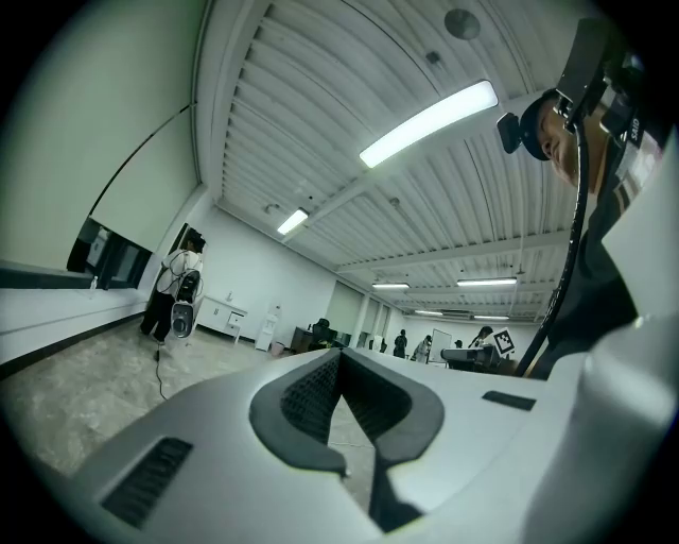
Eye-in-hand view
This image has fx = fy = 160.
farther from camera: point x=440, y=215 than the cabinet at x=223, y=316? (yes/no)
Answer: No
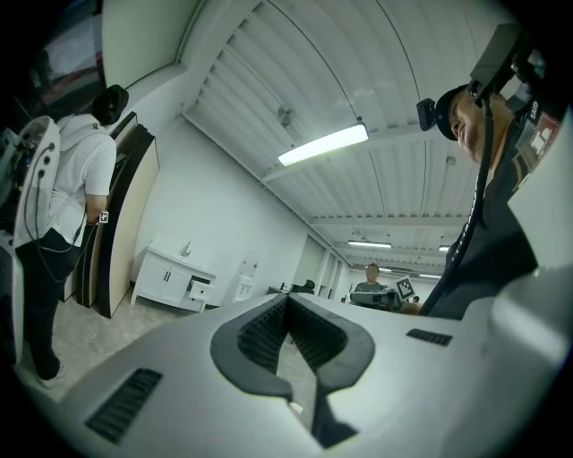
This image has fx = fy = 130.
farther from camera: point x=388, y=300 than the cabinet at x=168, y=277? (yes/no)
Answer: No
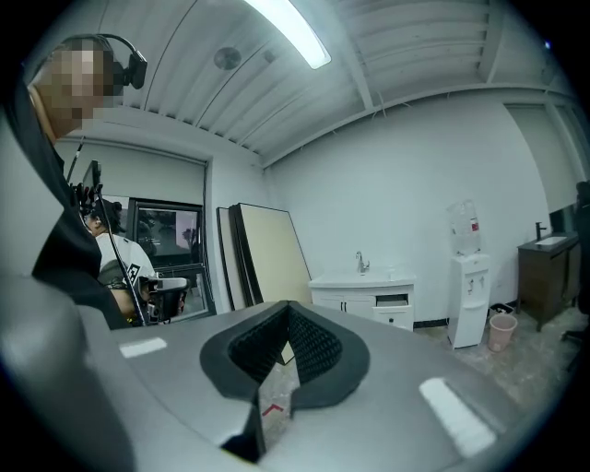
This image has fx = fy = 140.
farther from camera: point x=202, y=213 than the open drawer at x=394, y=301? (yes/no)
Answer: Yes
